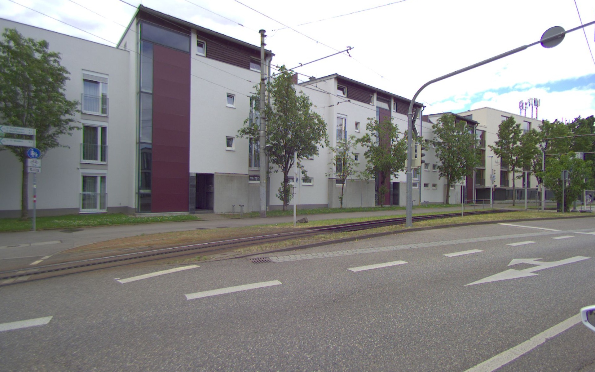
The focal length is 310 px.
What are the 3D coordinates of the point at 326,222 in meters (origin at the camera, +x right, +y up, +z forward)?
(1.23, -1.53, 14.10)

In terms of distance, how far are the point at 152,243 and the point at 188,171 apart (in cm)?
1043

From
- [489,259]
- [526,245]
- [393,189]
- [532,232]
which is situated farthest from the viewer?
[393,189]

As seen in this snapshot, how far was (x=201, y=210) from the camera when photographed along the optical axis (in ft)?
62.0

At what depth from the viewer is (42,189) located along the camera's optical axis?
16.2 m

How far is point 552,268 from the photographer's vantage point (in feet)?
19.5

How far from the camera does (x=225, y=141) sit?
20.6m

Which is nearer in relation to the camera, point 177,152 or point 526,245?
point 526,245

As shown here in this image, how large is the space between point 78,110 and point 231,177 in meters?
9.18

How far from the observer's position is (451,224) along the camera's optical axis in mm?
13075

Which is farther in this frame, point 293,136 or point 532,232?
point 293,136

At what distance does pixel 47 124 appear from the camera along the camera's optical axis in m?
13.5

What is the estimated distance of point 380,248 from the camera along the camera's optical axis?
801 centimetres

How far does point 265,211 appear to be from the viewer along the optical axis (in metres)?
19.5

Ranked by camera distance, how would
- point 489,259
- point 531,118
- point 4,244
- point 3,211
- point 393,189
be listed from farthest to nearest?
point 531,118 → point 393,189 → point 3,211 → point 4,244 → point 489,259

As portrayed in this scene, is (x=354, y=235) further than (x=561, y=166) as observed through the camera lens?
No

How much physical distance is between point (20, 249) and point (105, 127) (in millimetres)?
11849

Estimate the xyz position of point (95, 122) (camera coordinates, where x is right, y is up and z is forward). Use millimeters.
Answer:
(-11856, 3666, 17687)

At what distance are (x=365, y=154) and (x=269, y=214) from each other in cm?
1147

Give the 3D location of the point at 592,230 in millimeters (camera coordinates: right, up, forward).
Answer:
(11436, -1578, 11908)

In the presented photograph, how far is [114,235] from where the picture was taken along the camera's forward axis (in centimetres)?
1084

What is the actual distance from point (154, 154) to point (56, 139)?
5.05 metres

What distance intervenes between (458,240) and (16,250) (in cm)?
1212
